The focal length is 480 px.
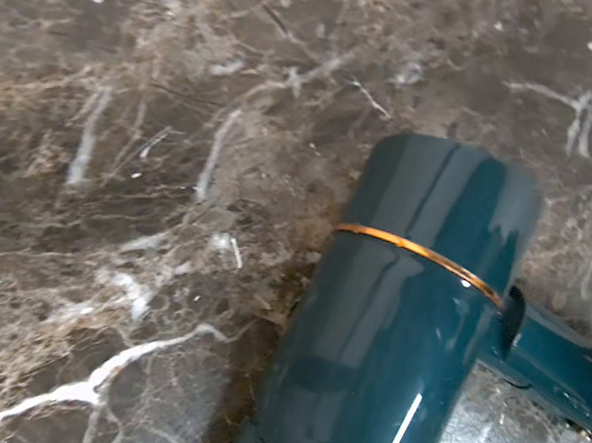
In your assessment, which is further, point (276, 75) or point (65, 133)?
point (276, 75)

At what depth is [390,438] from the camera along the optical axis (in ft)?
0.54

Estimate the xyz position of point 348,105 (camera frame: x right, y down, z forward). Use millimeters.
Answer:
(23, -50, 231)

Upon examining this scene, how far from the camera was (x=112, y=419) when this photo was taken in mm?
189

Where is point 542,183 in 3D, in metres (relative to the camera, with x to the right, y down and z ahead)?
(0.121, -0.018, 0.261)

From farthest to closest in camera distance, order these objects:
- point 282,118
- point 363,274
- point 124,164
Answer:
point 282,118
point 124,164
point 363,274

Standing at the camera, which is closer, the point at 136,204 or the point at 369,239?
the point at 369,239

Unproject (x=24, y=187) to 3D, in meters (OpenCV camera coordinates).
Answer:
(-0.111, -0.013, 0.185)

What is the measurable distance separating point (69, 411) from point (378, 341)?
125 mm

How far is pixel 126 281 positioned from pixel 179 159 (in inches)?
2.11

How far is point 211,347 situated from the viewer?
204 mm

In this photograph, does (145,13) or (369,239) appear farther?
(145,13)

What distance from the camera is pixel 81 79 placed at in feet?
0.64

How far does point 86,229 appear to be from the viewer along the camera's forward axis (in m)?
0.19

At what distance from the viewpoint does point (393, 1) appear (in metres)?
0.24

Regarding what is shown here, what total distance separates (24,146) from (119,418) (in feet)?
0.37

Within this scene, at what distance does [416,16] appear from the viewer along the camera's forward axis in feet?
0.81

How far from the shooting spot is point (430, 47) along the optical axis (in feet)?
0.81

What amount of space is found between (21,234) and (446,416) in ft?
0.57

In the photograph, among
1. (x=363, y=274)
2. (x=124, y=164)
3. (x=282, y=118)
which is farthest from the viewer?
(x=282, y=118)

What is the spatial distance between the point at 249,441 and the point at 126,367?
5.8 cm

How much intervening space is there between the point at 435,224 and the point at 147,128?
121 millimetres

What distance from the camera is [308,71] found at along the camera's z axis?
22.7 centimetres
